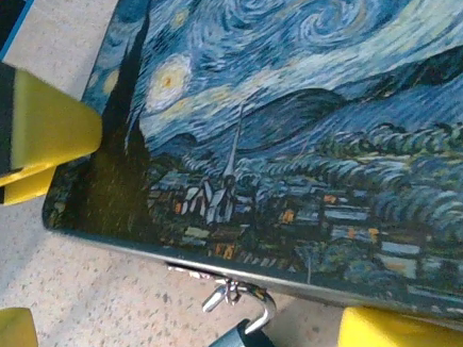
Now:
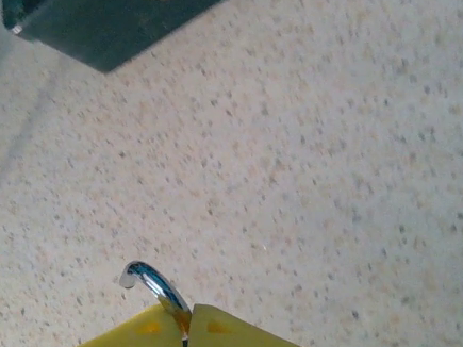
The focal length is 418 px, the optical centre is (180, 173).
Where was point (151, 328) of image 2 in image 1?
on the gripper
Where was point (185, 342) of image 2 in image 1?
on the gripper
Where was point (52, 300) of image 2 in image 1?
out of view
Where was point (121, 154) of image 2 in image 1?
out of view
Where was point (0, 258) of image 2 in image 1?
out of view
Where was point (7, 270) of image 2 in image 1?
out of view
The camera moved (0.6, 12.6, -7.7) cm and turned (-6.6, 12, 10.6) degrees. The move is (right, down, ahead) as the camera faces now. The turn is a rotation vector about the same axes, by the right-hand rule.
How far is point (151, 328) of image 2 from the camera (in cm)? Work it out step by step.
Match in image 1: it moves with the camera, so can't triangulate
Depth ≈ 8.1 cm
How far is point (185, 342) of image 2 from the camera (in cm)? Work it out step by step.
Match in image 1: it moves with the camera, so can't triangulate
Depth ≈ 7.4 cm
